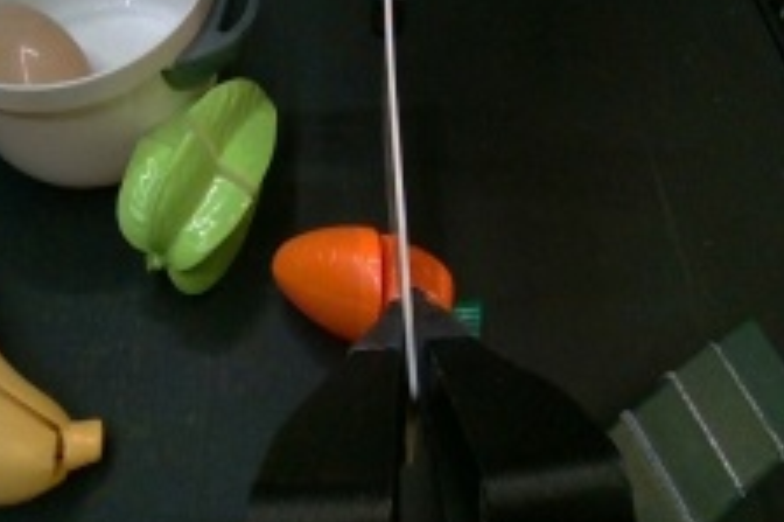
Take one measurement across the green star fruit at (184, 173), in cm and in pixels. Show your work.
Physical span ≈ 4.8 cm
Edges: (133, 153), (257, 203)
Span in the image = √((257 - 133)² + (203 - 153)²) = 134 px
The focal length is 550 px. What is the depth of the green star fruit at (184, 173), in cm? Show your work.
Depth = focal length × physical span / span in the image = 550 × 4.8 / 134 = 19.7 cm
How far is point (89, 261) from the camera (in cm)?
22.6
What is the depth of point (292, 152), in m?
0.262
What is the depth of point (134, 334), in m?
0.216
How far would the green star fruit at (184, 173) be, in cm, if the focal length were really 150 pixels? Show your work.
Depth = focal length × physical span / span in the image = 150 × 4.8 / 134 = 5.4 cm
